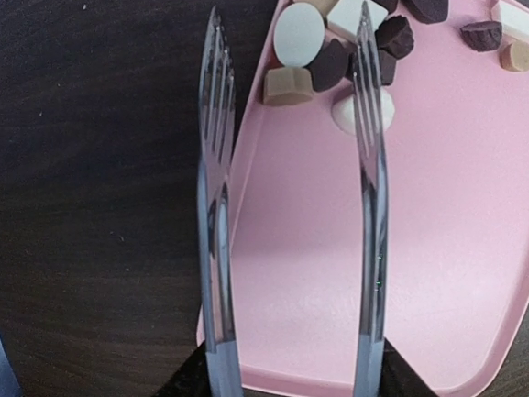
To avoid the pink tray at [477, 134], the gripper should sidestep left.
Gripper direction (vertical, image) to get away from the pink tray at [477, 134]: down.
